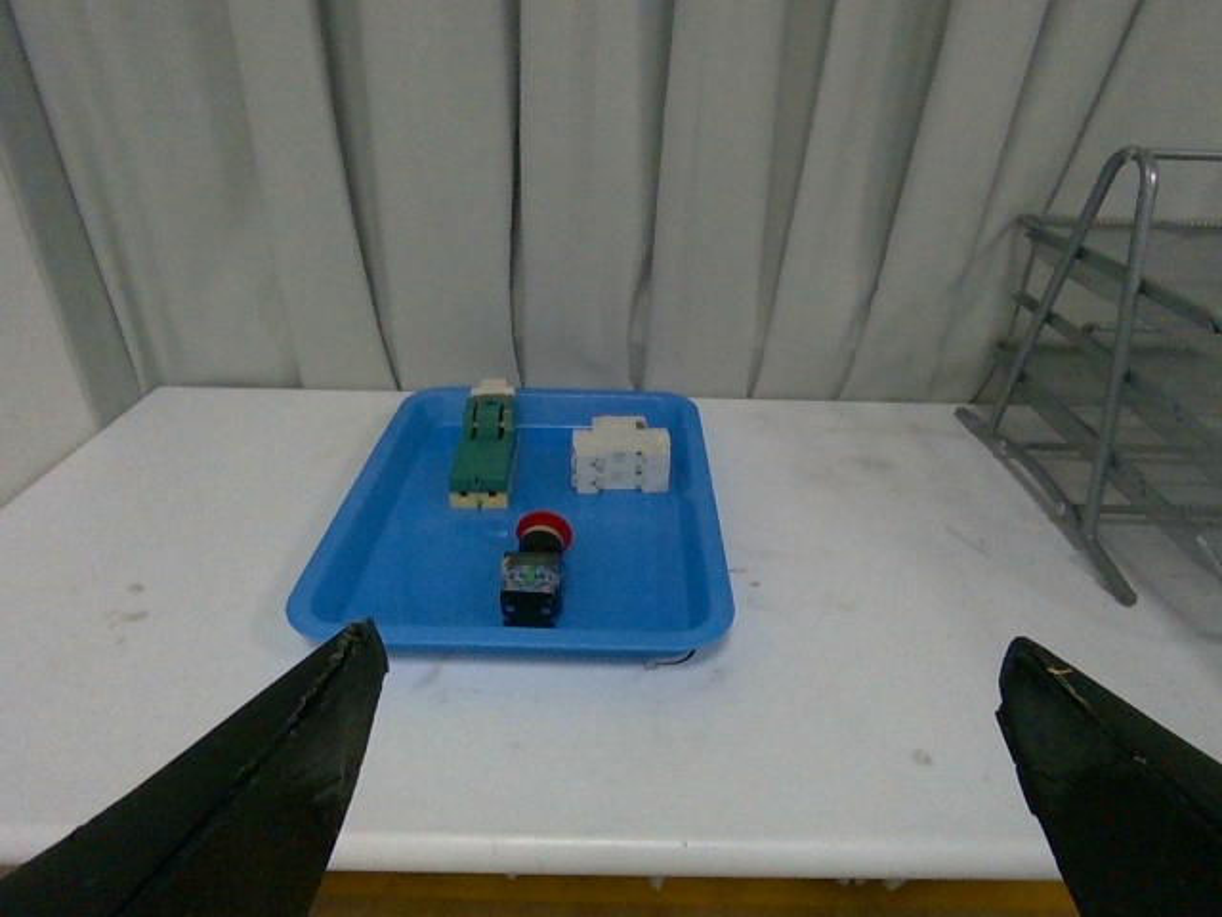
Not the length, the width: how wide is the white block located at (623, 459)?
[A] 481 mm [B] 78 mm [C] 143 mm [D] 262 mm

B

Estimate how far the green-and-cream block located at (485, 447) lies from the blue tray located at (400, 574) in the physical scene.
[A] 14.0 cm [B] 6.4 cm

A

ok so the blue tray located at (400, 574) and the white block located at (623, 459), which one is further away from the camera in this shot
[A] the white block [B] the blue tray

A

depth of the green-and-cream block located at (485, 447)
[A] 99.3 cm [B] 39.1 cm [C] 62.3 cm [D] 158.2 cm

C

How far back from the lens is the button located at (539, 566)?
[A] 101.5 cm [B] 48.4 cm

B

